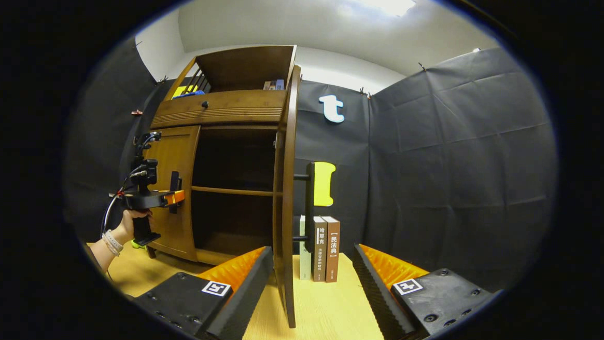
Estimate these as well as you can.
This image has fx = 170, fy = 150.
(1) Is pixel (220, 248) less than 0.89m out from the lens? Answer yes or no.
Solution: yes
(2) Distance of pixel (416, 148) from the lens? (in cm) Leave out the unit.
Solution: 83
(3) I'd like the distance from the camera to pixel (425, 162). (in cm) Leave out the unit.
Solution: 77
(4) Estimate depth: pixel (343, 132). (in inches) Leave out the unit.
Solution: 47
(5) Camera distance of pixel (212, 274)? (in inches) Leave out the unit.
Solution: 3
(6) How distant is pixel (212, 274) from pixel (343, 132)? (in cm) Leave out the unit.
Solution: 125
